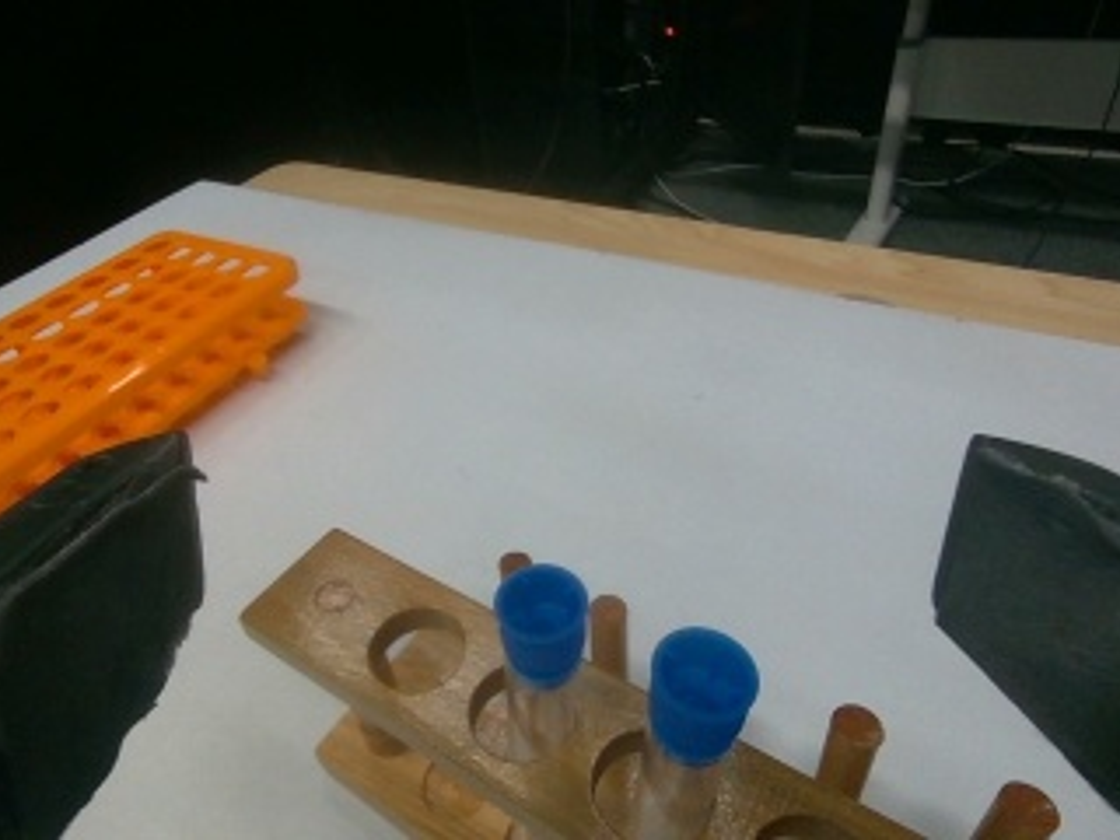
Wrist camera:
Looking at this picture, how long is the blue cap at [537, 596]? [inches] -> Roughly 0.9 in.
